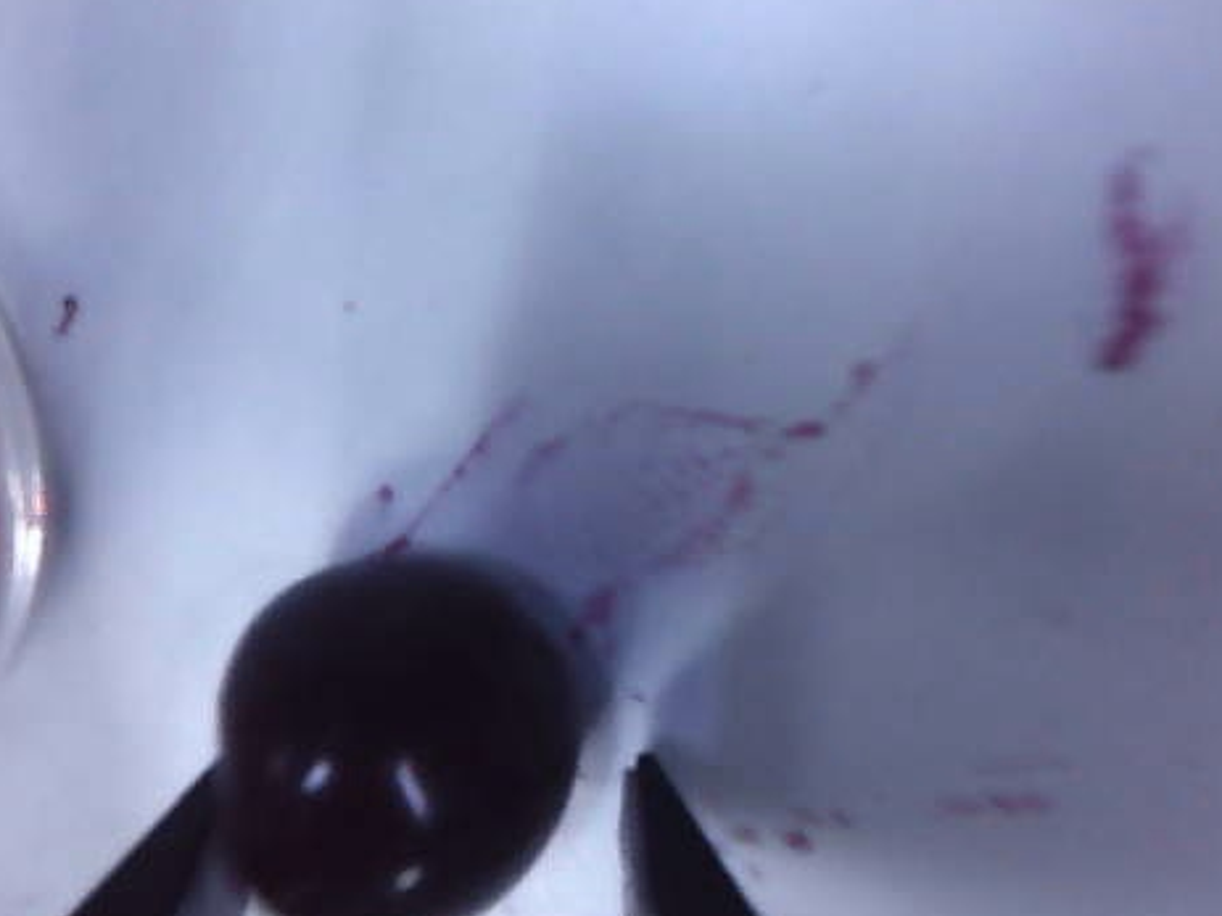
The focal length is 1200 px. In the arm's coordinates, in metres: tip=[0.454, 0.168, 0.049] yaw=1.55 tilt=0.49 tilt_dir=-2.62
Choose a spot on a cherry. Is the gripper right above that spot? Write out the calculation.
Cherry: at (397, 737)
Spot straight below the gripper: (436, 764)
Error right in the image ≈ 0.000 m
Error up in the image ≈ 0.006 m
Image right, in the arm's axes = (cos(yaw), sin(yaw)) = (cos(1.55), sin(1.55)) = (0.021, 1.000)
Image up, in the arm's axes = (-sin(yaw), cos(yaw)) = (-1.000, 0.021)
Move = error right × image right + error up × image up = 0.000 × (0.021, 1.000) + 0.006 × (-1.000, 0.021) = (-0.006, 0.000) m
New position = tip + move = (0.454, 0.168) + (-0.006, 0.000) = (0.448, 0.168) m
Length of the move = √((-0.006)² + 0.000²) = 0.006 m
Lined up (within 0.02 m)? 0.006 < 0.02, so yes
